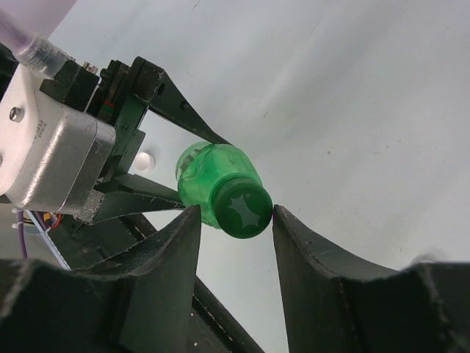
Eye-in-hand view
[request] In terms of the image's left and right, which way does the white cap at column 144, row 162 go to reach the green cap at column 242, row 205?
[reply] Right
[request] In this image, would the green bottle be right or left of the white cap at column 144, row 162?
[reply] Right
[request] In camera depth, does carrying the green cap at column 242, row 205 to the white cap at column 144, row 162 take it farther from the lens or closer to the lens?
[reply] Farther
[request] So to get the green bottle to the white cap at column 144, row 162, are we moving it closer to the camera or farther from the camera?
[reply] Farther
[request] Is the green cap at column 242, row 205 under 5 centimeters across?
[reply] Yes
